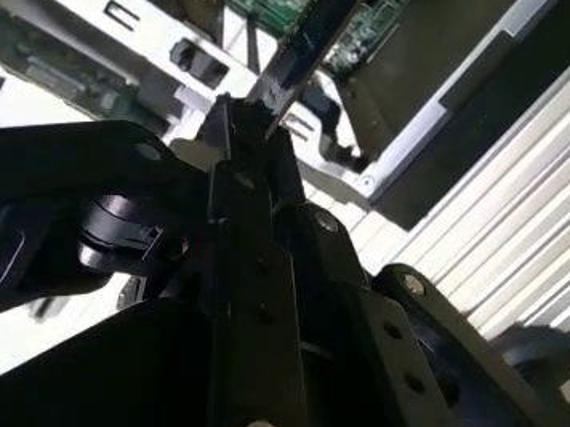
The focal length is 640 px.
### is the spot at pixel x=348, y=187 more distant from the lens than the spot at pixel x=164, y=35
yes

### How far does the camera sit from the spot at pixel x=23, y=101? Report lengths in cm. Digits only.
37

### Work out how far the spot at pixel x=20, y=285 is from the camera's viewpoint. Report lengths in cm. Digits only.
9

### Can you tell how far the spot at pixel x=445, y=314 is from the camera? Report lengths in cm. Digits only.
11

### When you look at this photo, can you tell me which of the two, the spot at pixel x=444, y=226 or the spot at pixel x=444, y=16, is positioned farther away from the camera that took it?
spot at pixel x=444, y=226

### How far is the spot at pixel x=164, y=35 located from the spot at pixel x=23, y=101? Report lengths in cm. Digits only.
21

